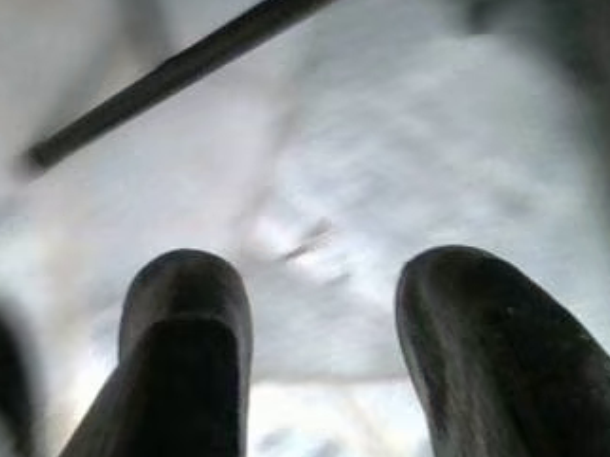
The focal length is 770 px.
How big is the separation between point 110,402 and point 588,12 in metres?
0.833

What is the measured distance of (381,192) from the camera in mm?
736

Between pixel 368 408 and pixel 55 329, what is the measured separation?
29.4cm

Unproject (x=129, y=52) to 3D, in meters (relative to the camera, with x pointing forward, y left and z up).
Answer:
(0.638, 0.149, 0.150)

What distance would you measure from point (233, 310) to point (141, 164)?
0.580 meters

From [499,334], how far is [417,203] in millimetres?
683

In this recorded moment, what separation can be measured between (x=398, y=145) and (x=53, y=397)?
0.394 m

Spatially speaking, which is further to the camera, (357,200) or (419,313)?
(357,200)

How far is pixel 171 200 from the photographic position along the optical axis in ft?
2.137

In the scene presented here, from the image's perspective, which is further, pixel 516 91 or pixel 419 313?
pixel 516 91

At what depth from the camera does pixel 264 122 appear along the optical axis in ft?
2.256

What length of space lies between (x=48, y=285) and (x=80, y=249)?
0.131 ft

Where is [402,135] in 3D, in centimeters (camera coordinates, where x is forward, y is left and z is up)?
(75.2, -9.2, 8.8)

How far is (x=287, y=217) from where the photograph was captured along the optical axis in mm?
692

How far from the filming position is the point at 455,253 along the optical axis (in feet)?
0.333

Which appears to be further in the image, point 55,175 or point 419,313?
point 55,175

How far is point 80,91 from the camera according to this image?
0.622 metres

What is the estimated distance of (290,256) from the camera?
2.270 feet

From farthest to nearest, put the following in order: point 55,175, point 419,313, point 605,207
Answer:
point 605,207 → point 55,175 → point 419,313

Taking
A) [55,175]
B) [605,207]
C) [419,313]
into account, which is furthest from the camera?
[605,207]

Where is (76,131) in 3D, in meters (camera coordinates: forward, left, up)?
(0.601, 0.185, 0.078)

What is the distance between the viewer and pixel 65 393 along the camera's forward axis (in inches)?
24.20

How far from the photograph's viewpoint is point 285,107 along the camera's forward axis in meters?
0.697
